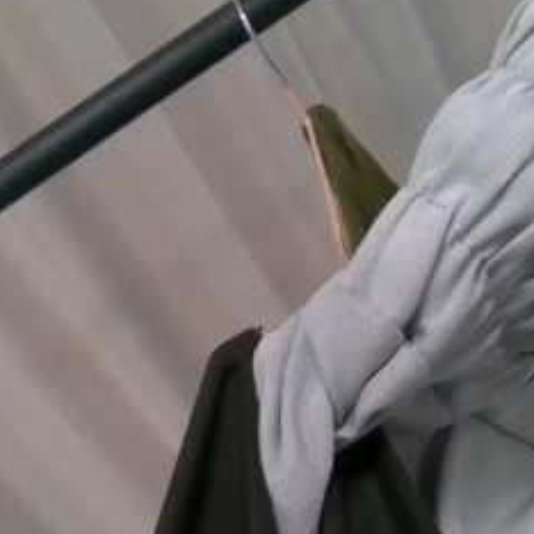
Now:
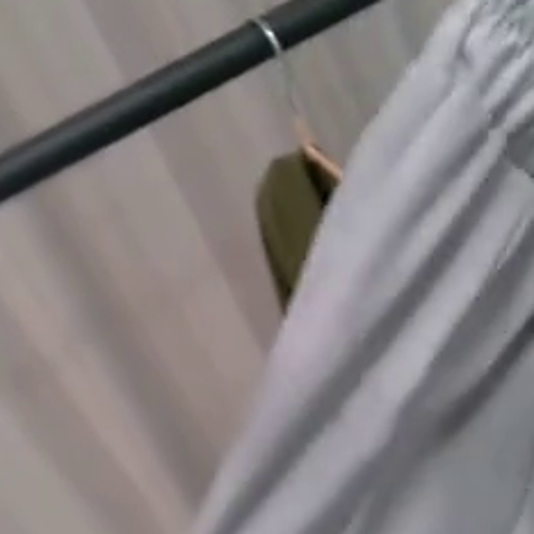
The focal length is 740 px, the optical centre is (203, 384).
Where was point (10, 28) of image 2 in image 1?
[8, 15]
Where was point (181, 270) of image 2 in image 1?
[202, 241]
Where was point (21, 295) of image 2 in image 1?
[46, 281]
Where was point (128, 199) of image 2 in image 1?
[143, 175]
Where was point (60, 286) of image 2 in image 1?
[83, 269]
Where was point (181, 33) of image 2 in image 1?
[180, 0]
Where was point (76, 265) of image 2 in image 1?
[97, 247]
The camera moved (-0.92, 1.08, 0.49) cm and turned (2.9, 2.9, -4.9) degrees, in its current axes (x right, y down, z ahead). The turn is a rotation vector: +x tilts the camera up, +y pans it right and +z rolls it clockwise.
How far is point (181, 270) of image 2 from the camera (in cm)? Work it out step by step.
Same point in image 1: (202, 241)
Lens distortion: small
Without the rotation = (202, 241) rotated by (-2.9, -2.9, 4.9) degrees = (175, 278)
Parallax in y = 278 - 270 = 8 px, too small to triangulate
Depth by eye ≈ 112.6 cm
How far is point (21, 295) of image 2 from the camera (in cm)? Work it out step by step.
Same point in image 1: (46, 281)
Lens distortion: small
Without the rotation = (46, 281) rotated by (-2.9, -2.9, 4.9) degrees = (15, 303)
Parallax in y = 303 - 295 = 8 px, too small to triangulate
Depth by eye ≈ 107.6 cm
